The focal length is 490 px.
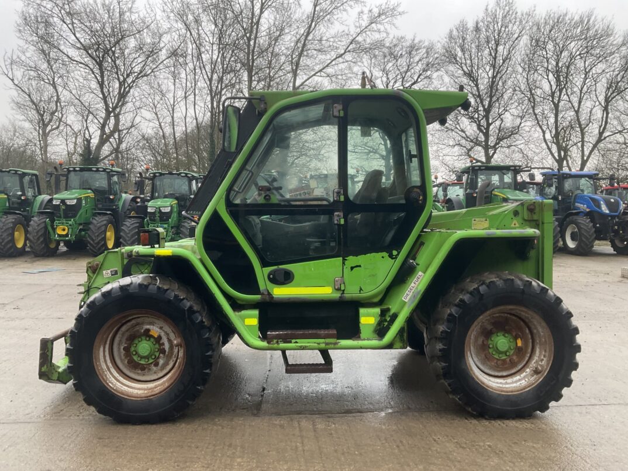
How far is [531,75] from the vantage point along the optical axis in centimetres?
2805

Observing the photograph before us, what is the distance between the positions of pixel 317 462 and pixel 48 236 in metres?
13.4

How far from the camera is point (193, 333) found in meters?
3.35

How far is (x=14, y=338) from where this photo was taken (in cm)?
554

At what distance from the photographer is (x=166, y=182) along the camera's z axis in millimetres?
14953

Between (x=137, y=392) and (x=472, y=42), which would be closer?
(x=137, y=392)

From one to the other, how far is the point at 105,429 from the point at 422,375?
2.59 metres

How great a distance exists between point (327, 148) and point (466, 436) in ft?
7.07

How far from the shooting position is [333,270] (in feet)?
11.5

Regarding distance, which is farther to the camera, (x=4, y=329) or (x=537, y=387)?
(x=4, y=329)

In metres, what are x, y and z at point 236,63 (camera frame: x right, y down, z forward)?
(-3.59, -7.98, 22.66)

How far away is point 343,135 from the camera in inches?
138

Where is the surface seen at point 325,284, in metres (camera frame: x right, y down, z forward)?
(0.08, 0.35, 3.50)

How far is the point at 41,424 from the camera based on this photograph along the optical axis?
133 inches

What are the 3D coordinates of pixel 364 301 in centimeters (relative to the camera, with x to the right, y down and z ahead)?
(37, 48, 355)

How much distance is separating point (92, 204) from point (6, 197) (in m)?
3.08

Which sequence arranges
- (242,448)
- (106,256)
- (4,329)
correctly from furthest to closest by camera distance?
(4,329)
(106,256)
(242,448)

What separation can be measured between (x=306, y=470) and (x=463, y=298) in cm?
154

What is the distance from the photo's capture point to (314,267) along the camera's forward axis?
3504 millimetres

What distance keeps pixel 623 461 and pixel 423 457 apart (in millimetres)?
1168

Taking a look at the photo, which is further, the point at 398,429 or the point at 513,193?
the point at 513,193

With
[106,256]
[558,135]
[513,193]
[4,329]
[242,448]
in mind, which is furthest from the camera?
[558,135]

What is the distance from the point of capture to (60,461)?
288cm
